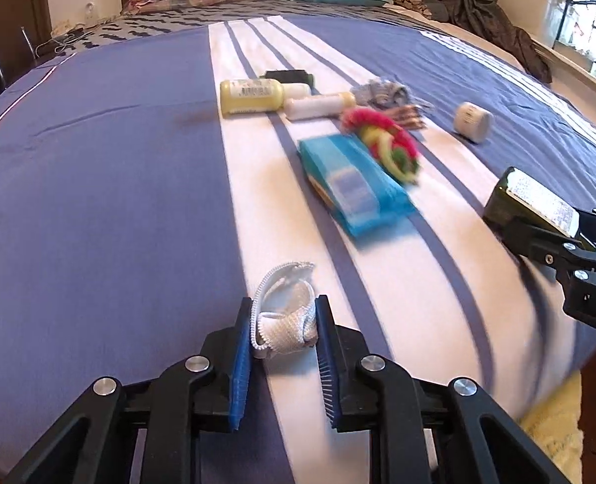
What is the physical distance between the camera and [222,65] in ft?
1.199

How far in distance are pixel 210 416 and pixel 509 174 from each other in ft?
0.659

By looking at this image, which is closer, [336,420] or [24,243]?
[336,420]

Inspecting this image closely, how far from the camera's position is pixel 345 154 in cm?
17.9

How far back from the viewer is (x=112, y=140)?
0.227m

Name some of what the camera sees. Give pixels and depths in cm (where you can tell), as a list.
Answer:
- blue packet (353,183): 16.3 cm
- crumpled white fabric strap (286,311): 11.9 cm
- yellow rug (553,426)

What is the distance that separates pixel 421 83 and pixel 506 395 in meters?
0.378

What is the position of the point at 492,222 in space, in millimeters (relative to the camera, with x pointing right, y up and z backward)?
(124, 11, -167)

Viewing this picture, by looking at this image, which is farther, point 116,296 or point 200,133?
point 200,133

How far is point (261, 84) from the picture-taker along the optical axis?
9.57 inches

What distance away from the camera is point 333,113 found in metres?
0.258

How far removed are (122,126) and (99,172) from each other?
7.4cm

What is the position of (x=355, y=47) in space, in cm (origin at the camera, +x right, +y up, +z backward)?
(10.3, 33.6, -45.0)

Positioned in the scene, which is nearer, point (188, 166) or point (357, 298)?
point (357, 298)

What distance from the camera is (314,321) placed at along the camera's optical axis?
0.366 ft

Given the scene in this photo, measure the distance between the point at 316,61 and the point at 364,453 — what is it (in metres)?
0.436

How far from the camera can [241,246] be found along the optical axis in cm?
15.7

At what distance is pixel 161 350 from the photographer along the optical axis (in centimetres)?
11.9
